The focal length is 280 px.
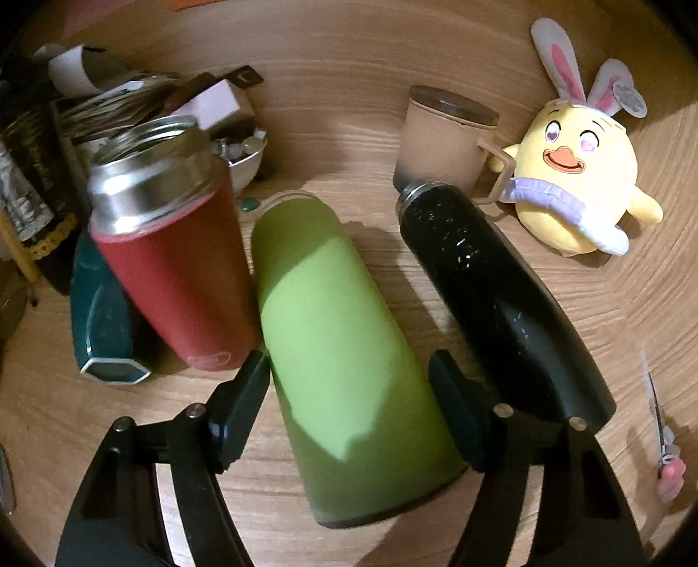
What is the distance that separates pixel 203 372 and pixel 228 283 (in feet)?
0.24

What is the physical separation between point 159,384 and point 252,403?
0.313 ft

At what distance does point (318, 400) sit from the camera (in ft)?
0.30

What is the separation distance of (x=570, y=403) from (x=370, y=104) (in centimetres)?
30.9

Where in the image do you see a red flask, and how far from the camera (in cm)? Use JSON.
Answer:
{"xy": [169, 263], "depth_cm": 8.0}

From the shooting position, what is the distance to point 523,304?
0.415 feet

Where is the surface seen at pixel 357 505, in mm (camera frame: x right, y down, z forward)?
(3, 68, 65)

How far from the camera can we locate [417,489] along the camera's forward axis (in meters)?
0.07

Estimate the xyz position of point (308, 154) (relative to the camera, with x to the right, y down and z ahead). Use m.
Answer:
(-0.047, -0.150, 0.296)

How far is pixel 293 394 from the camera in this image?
97 millimetres

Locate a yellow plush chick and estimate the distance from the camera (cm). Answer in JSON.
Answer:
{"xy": [575, 182], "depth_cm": 18.2}

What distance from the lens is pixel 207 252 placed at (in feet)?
0.30

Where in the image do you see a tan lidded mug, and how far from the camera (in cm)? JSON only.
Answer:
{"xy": [440, 137], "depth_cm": 20.5}

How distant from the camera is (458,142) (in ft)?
0.66

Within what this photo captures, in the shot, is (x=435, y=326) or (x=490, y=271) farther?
(x=435, y=326)

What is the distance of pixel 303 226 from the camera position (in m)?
0.14

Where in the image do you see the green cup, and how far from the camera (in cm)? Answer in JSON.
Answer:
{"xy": [345, 335], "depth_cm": 10.2}

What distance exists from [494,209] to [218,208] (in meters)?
0.31

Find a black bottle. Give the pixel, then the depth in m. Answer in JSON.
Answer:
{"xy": [499, 295], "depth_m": 0.135}

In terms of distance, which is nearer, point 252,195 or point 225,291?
point 225,291

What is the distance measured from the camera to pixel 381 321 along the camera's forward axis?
0.11 meters

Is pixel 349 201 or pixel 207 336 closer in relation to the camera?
pixel 207 336
